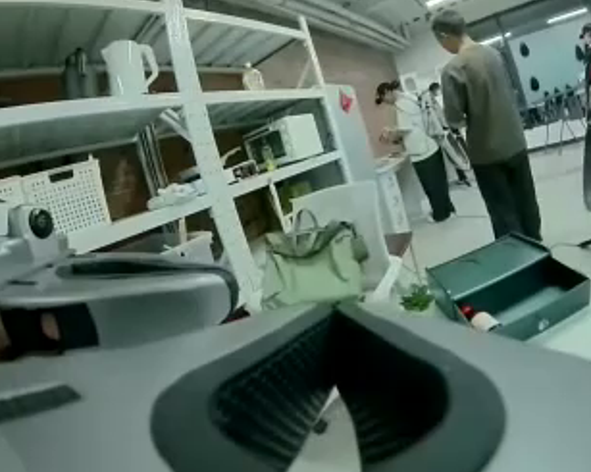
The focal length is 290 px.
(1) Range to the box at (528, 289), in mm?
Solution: 503 mm
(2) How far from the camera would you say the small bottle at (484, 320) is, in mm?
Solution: 451 mm
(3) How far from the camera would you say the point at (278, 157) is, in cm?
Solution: 163.6 cm
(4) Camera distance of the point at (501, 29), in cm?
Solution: 317.5 cm
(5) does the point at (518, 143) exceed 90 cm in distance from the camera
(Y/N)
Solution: Y
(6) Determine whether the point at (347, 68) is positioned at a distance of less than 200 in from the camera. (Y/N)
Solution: Y
